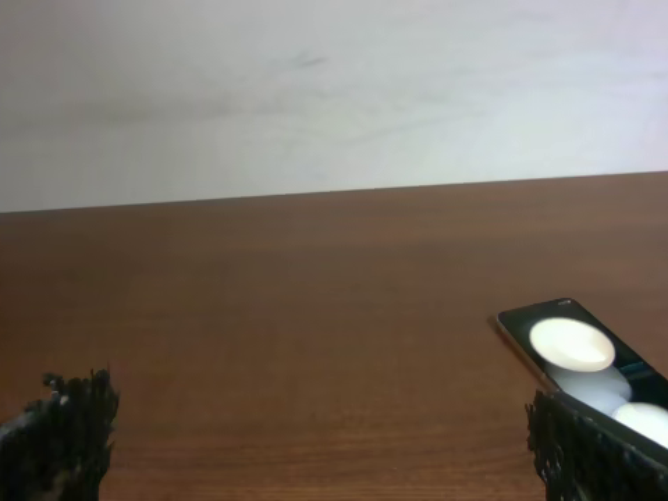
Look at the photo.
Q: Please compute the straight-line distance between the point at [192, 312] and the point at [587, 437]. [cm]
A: Best guess: 37.6 centimeters.
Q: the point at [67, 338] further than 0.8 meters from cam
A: No
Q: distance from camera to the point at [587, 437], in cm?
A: 7.9 centimeters.
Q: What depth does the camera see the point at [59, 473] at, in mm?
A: I'd estimate 79 millimeters.
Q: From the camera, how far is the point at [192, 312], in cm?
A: 41.1 centimeters, roughly.
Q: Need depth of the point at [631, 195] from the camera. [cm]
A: Its depth is about 53.8 centimeters.
